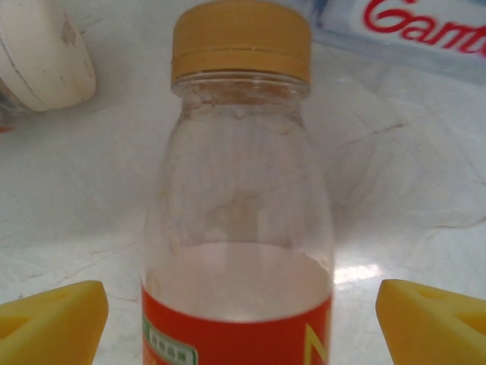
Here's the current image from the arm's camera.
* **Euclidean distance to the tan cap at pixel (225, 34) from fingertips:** 0.07 m
